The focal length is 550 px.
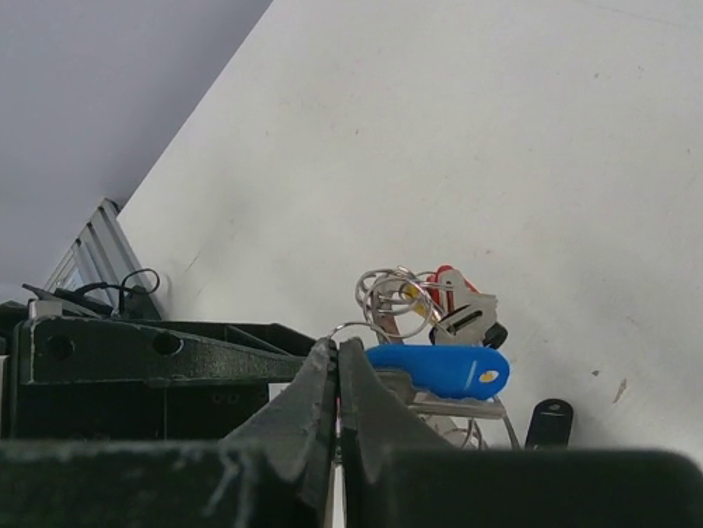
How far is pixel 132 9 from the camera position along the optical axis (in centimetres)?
67.2

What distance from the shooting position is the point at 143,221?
0.691m

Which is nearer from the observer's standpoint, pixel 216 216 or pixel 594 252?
pixel 594 252

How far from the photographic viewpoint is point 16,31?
24.31 inches

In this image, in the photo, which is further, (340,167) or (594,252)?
(340,167)

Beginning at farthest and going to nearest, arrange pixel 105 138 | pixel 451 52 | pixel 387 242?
pixel 105 138, pixel 451 52, pixel 387 242

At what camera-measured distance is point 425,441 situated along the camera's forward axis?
0.260 feet

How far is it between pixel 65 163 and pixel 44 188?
4.4cm

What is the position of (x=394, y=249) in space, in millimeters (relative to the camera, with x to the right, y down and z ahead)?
(34, -11, 436)

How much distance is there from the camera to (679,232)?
0.318 m

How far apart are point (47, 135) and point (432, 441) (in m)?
0.754

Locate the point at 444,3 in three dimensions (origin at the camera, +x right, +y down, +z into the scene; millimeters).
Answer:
(85, -239, 510)

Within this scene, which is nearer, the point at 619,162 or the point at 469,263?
the point at 619,162

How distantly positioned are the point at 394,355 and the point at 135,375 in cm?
8.6

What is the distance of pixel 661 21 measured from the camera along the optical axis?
375 mm

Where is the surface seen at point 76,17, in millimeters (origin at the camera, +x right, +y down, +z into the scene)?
(-323, -289, 644)

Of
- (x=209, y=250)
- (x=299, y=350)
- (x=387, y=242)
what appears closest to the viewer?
(x=299, y=350)

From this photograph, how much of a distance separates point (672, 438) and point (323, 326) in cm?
25.7

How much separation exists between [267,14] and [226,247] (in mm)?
323

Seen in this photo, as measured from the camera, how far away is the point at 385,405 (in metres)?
0.096

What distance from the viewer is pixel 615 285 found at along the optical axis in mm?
327

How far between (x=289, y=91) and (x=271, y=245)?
0.186 m

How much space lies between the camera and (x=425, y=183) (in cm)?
44.3
